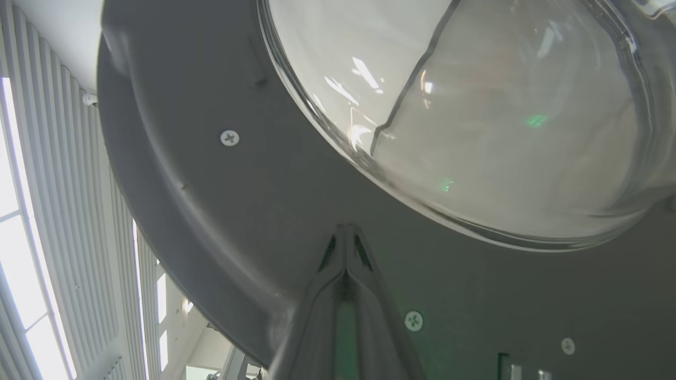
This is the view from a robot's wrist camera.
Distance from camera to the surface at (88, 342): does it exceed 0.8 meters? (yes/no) Yes.
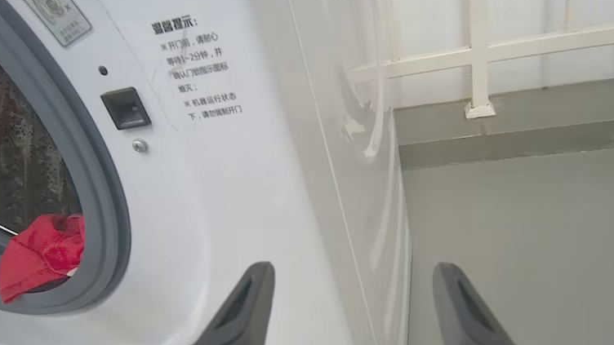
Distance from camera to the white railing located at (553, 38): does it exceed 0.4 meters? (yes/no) Yes.
